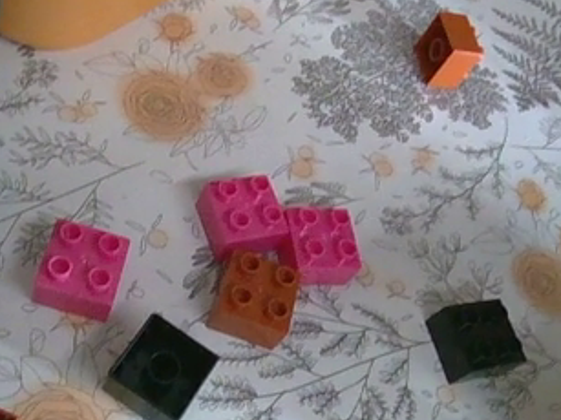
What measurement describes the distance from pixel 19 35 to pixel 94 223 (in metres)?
0.103

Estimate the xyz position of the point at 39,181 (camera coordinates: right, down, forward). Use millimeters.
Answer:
(-109, -13, 313)

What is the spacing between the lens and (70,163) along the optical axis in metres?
0.323

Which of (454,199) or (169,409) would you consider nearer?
(169,409)

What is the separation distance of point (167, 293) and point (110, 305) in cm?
3.6

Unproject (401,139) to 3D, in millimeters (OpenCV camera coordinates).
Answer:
(66, -39, 405)

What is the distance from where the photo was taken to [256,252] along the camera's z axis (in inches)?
12.81

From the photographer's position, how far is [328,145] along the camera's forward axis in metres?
0.384

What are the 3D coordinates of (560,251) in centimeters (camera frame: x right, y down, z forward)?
(15.2, 2.3, 40.2)

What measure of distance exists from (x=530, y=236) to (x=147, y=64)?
227 mm

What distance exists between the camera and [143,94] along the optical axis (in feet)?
1.177

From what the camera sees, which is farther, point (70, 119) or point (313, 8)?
point (313, 8)

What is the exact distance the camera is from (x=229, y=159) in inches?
14.01

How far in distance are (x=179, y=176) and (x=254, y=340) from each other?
8.9 centimetres

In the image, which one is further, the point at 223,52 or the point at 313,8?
the point at 313,8

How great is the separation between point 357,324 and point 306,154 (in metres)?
0.095

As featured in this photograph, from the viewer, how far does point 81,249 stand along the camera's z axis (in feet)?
0.924

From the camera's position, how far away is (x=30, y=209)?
30.4 centimetres

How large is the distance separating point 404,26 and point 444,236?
0.152 metres

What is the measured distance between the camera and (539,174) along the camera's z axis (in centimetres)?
42.9

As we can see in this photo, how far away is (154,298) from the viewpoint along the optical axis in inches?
11.93

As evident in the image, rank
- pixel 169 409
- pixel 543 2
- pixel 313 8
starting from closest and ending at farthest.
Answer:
pixel 169 409
pixel 313 8
pixel 543 2

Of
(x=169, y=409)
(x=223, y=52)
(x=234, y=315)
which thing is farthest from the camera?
(x=223, y=52)
